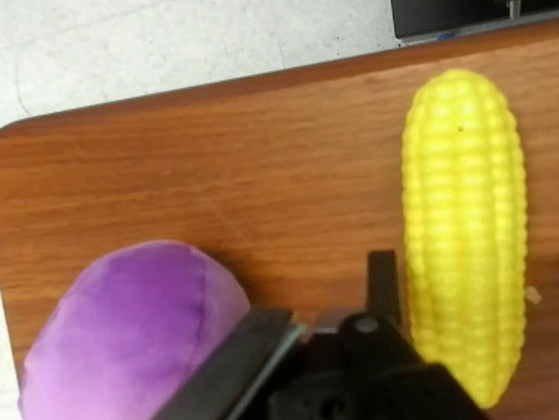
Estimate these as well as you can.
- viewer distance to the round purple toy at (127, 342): 17.4 centimeters
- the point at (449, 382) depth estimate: 9.4 centimeters
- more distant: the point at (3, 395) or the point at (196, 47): the point at (3, 395)
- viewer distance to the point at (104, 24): 111.6 centimeters
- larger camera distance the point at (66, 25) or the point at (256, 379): the point at (66, 25)
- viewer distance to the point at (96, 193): 24.6 centimeters
